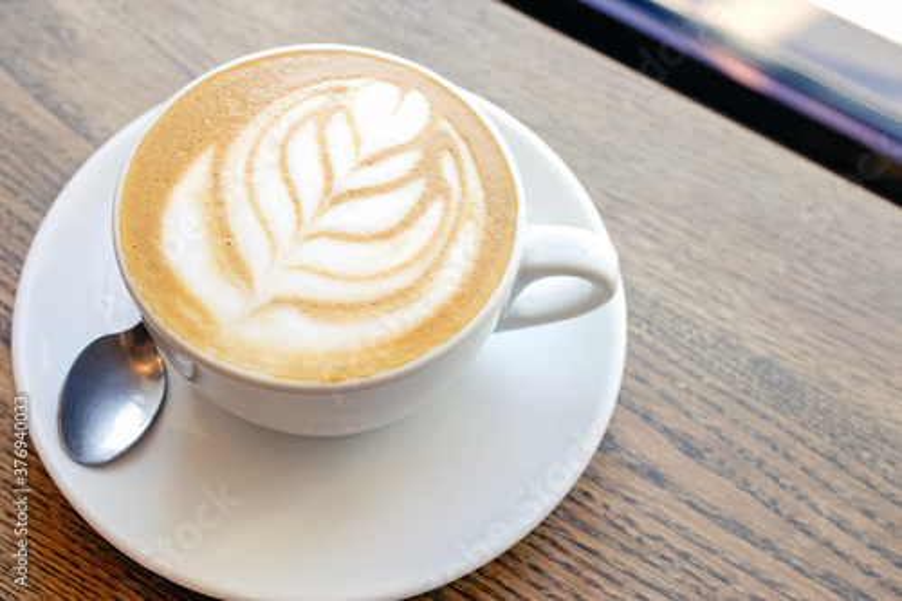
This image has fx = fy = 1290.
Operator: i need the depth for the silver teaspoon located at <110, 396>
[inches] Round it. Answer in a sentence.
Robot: Along the camera's viewing axis, the silver teaspoon located at <110, 396> is 13 in out.
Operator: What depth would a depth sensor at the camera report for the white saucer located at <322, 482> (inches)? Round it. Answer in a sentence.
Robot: In camera coordinates, the white saucer located at <322, 482> has a depth of 13 in.
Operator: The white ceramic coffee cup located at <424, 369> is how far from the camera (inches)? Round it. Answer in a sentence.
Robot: The z-distance from the camera to the white ceramic coffee cup located at <424, 369> is 12 in.
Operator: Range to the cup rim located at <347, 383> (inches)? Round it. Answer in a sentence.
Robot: Judging by eye, the cup rim located at <347, 383> is 11 in from the camera.
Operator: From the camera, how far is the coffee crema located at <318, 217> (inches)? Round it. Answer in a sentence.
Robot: The coffee crema located at <318, 217> appears at a camera distance of 12 in.
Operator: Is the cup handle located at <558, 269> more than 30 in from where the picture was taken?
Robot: No
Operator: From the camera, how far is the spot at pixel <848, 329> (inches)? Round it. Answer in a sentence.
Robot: The spot at pixel <848, 329> lies at roughly 15 in from the camera.
